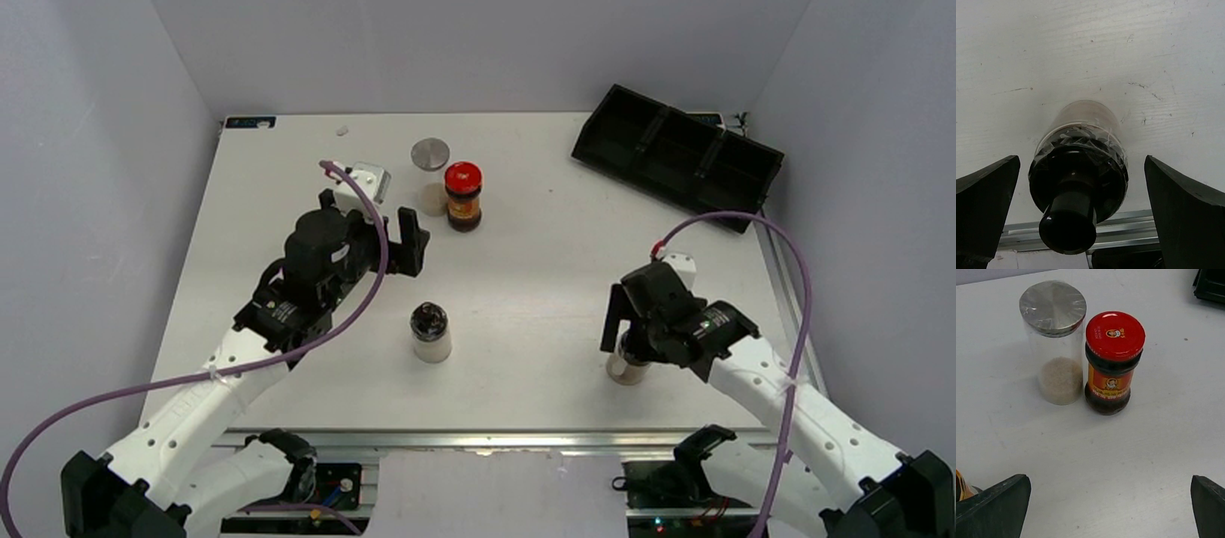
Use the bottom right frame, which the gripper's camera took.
The gap between the jaw tips and the grey metal lid located at (1053, 305) is about 23.7 cm.
